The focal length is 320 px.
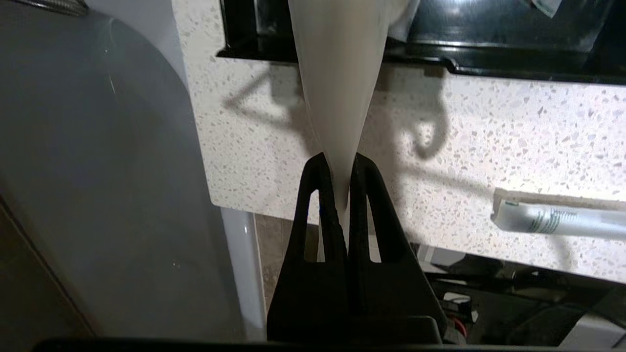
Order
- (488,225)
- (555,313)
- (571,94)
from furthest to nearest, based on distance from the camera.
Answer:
(555,313), (488,225), (571,94)

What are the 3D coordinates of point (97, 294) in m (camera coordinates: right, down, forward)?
(-0.742, 0.390, 1.084)

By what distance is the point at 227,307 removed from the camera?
938 millimetres

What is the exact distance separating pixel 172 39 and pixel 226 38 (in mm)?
377

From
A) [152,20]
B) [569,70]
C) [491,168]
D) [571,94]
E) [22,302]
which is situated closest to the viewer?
[569,70]

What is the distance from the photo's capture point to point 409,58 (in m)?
0.171

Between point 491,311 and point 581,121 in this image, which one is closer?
point 581,121

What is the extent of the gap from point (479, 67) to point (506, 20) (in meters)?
0.045

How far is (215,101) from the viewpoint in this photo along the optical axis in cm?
26.5

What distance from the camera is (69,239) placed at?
983mm

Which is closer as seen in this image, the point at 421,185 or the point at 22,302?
the point at 421,185

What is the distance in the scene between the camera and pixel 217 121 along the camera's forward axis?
0.276 meters

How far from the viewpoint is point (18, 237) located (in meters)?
0.929

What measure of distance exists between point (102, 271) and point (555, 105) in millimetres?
1263

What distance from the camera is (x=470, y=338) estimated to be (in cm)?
45.1

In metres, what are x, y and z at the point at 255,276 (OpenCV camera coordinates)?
(-0.142, 0.233, 0.768)

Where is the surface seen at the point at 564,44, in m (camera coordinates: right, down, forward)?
(0.136, -0.074, 0.172)

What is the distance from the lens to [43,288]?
39.47 inches

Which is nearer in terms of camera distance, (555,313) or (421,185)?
(421,185)

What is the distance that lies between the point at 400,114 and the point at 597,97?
11.7cm

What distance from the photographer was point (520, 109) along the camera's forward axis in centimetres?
21.0

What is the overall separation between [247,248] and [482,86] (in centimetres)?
61.2

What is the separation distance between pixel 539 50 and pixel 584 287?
1.203 ft
